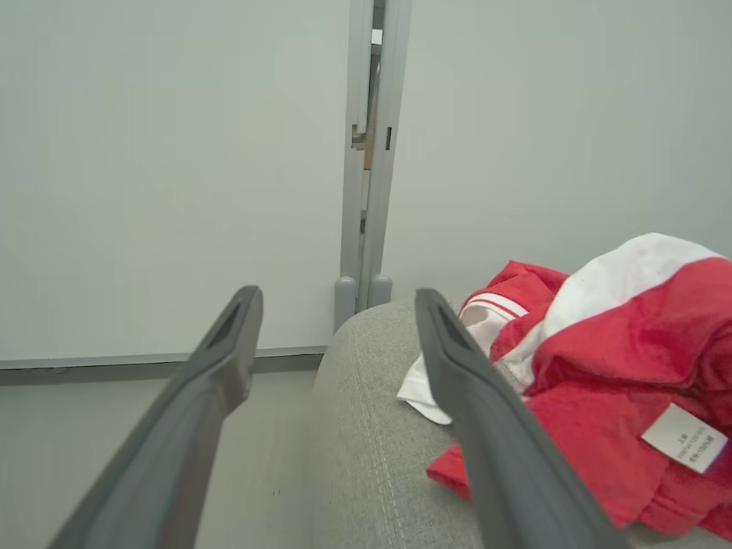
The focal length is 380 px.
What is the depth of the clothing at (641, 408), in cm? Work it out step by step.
Physical size ≈ 15.8 cm
Opposite edges: (641, 236), (641, 522)
Apparent size = 522 - 236 = 286 px
Depth = focal length * physical size / apparent size = 380 * 15.8 / 286 = 21.0 cm
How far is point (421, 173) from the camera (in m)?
0.643
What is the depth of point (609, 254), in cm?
23.2
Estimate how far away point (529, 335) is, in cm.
22.2
